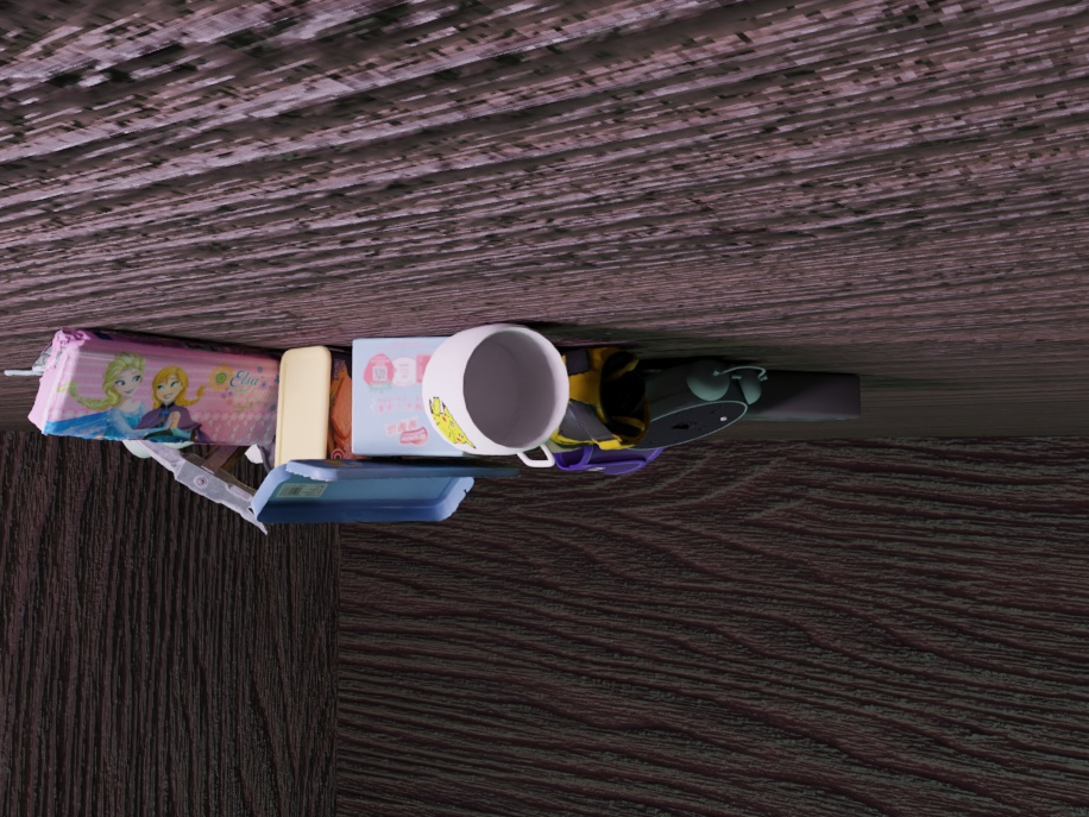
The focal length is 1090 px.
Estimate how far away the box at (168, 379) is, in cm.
91.8
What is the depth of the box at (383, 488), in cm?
90.4
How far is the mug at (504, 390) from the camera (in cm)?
79.2
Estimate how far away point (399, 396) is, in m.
0.853
